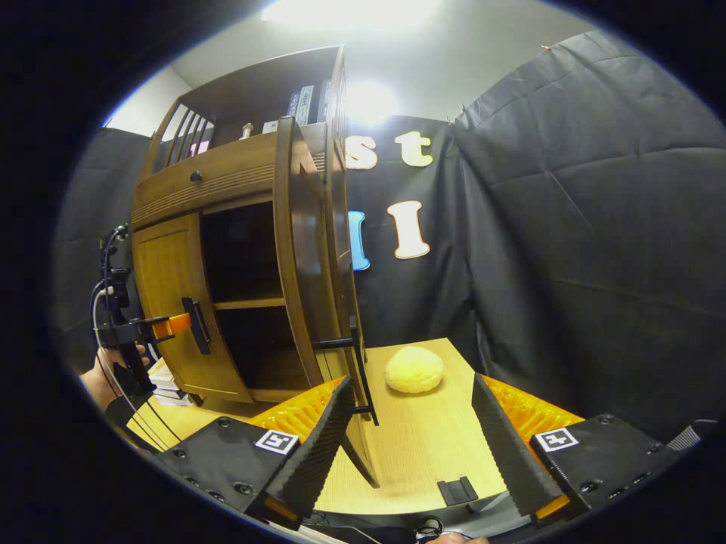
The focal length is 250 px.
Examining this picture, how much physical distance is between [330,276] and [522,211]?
711 millimetres

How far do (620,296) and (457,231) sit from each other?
2.995ft

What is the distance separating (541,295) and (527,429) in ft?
2.684

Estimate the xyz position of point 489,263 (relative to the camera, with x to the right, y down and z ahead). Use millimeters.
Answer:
(549, -46, 954)

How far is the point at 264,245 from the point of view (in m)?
0.825

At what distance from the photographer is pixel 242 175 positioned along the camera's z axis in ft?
1.358

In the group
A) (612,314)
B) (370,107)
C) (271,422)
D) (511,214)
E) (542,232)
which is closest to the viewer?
(271,422)

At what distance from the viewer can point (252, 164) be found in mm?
410

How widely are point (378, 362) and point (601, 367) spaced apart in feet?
2.538

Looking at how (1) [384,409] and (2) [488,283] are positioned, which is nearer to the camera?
(1) [384,409]

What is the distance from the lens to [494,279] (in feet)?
3.047

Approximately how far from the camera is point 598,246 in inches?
15.69

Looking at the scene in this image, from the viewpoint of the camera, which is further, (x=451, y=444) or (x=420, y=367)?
(x=420, y=367)

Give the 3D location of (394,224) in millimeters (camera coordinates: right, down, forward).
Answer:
(153, -276, 1199)

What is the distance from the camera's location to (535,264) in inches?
26.45

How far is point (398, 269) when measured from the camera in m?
1.216

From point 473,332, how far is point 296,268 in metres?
1.174

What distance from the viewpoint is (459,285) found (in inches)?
46.56

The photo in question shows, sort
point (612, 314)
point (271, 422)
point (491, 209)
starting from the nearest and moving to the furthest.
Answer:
point (271, 422)
point (612, 314)
point (491, 209)

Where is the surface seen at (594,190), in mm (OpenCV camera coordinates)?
(574, -254, 375)

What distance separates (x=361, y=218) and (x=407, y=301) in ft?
1.745

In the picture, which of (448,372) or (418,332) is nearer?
(448,372)

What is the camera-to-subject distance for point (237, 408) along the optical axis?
576 mm
